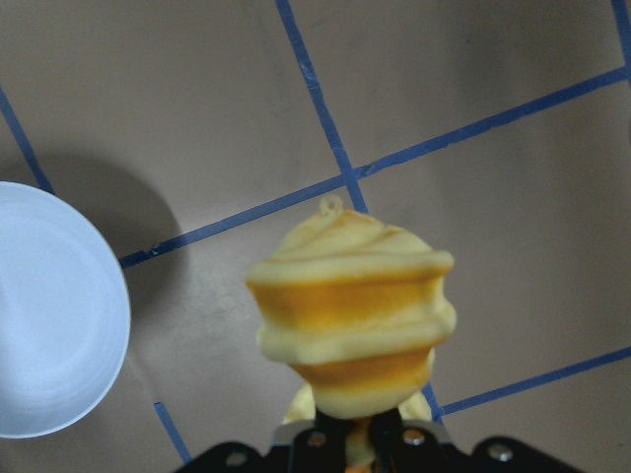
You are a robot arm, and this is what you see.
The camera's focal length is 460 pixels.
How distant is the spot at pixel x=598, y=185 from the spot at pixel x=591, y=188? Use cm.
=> around 0.7 centimetres
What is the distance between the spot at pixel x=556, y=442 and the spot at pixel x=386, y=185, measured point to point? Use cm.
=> around 30.7 centimetres
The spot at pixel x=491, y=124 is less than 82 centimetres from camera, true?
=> yes
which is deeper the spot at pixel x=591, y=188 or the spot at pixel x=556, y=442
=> the spot at pixel x=556, y=442
